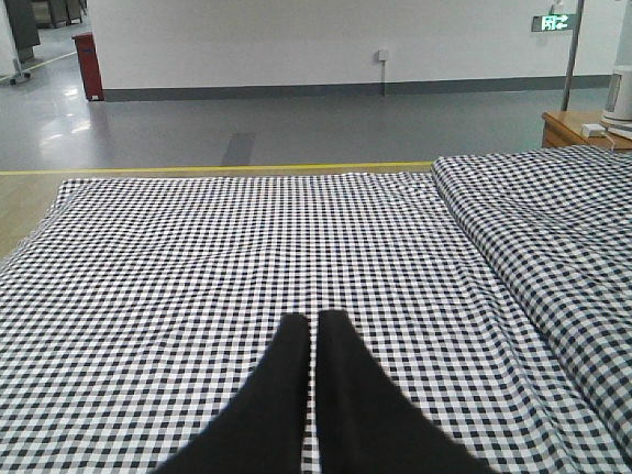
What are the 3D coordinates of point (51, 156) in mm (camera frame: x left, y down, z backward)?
(1581, -480, -3254)

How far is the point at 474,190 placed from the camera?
1228 millimetres

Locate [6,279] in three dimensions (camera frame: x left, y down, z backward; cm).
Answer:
(58.1, 8.0, -103.3)

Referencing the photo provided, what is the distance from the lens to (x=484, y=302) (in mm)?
908

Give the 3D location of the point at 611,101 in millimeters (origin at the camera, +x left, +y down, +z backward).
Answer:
(-993, -456, -1840)

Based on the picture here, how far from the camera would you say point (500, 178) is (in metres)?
1.275

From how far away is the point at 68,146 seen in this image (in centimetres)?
340.1

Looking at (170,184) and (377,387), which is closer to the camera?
(377,387)

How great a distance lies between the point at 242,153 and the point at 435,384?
2584mm

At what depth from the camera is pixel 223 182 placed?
1.462m

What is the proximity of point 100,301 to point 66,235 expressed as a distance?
1.046ft

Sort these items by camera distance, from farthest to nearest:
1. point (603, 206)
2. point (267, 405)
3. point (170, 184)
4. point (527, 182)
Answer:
1. point (170, 184)
2. point (527, 182)
3. point (603, 206)
4. point (267, 405)

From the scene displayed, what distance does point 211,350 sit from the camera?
32.49 inches

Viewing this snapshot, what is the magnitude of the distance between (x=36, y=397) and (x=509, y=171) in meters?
1.068

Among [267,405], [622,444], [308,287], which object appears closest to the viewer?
[267,405]

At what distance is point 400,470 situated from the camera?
2.56 inches

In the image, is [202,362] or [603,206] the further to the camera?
[603,206]

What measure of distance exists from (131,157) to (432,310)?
2.680 metres

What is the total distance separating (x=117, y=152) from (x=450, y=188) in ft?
8.331

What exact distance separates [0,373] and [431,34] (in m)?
4.060

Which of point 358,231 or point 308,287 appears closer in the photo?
point 308,287

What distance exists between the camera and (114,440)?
2.217 feet

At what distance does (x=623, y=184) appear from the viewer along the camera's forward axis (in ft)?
3.791
